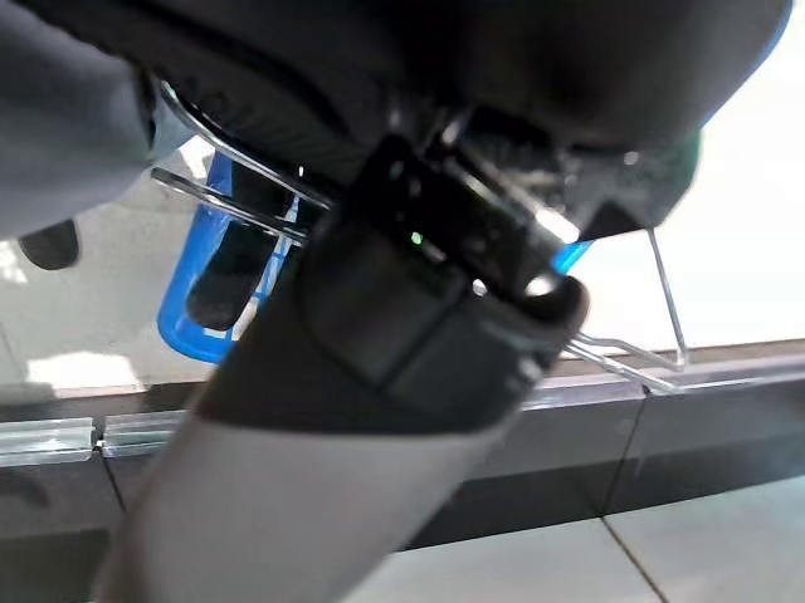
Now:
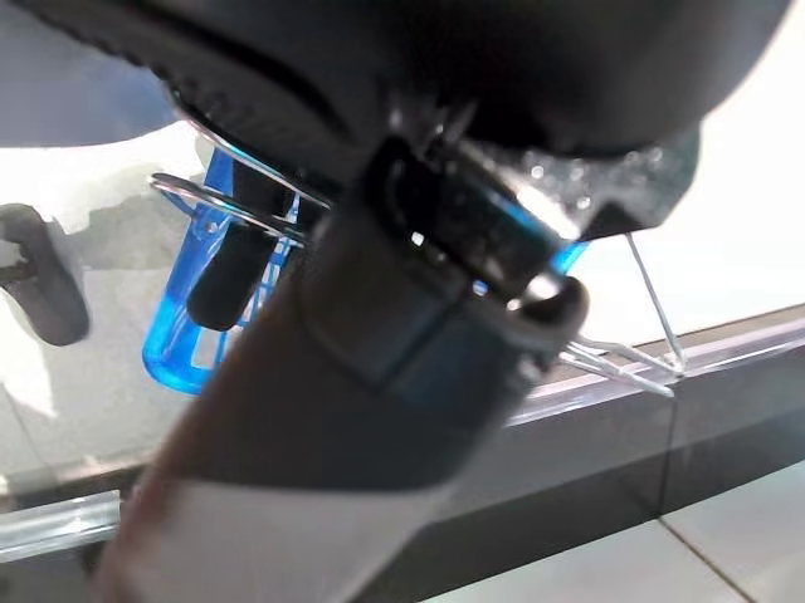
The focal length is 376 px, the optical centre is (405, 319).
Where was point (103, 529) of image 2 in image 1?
[76, 453]
